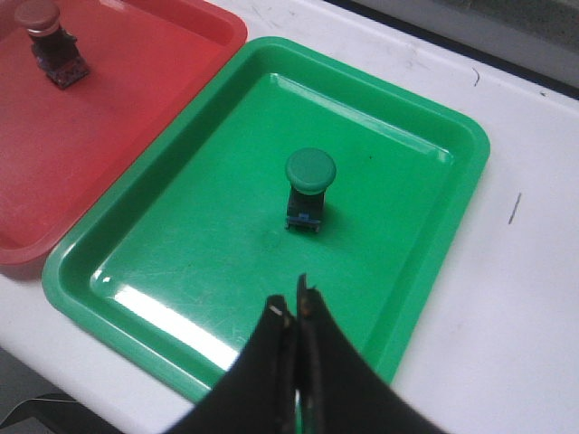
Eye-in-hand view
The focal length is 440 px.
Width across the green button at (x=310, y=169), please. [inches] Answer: The green button at (x=310, y=169): about 1.4 in.
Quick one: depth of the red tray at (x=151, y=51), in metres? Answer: Maybe 0.479 m.
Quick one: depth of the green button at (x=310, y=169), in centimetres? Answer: That's 32.5 cm.
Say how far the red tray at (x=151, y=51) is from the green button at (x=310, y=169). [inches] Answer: Just about 10.4 in.
